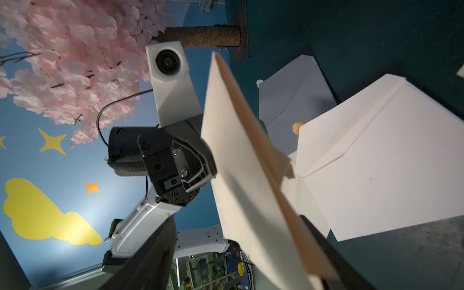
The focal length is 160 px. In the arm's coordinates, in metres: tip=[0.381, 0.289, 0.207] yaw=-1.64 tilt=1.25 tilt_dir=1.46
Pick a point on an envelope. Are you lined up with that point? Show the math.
Envelope: at (380, 156)
Going straight down, the gripper lands at: (434, 165)
Offset right in the picture ≈ -0.040 m
Offset up in the picture ≈ -0.013 m (measured parallel to the ground, though from here the point appears above the landing spot)
Picture right, in the arm's axes = (cos(yaw), sin(yaw)) = (cos(-1.64), sin(-1.64)) = (-0.069, -0.998)
Picture up, in the arm's axes = (-sin(yaw), cos(yaw)) = (0.998, -0.069)
Move = offset right × picture right + offset up × picture up = -0.040 × (-0.069, -0.998) + (-0.013) × (0.998, -0.069) = (-0.010, 0.041) m
Goal = tip + move = (0.381, 0.289) + (-0.010, 0.041) = (0.371, 0.330) m
Distance to move = √((-0.010)² + 0.041²) = 0.042 m
Lined up (within 0.02 m)? 0.042 ≥ 0.02, so no
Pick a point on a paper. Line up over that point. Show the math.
Paper: at (295, 94)
Going straight down, the gripper lands at: (434, 165)
Offset right in the picture ≈ -0.202 m
Offset up in the picture ≈ 0.025 m
Picture right, in the arm's axes = (cos(yaw), sin(yaw)) = (cos(-1.64), sin(-1.64)) = (-0.069, -0.998)
Picture up, in the arm's axes = (-sin(yaw), cos(yaw)) = (0.998, -0.069)
Move = offset right × picture right + offset up × picture up = -0.202 × (-0.069, -0.998) + 0.025 × (0.998, -0.069) = (0.039, 0.200) m
Goal = tip + move = (0.381, 0.289) + (0.039, 0.200) = (0.420, 0.489) m
Distance to move = √(0.039² + 0.200²) = 0.204 m
Lined up already (within 0.02 m)? 0.204 ≥ 0.02, so no
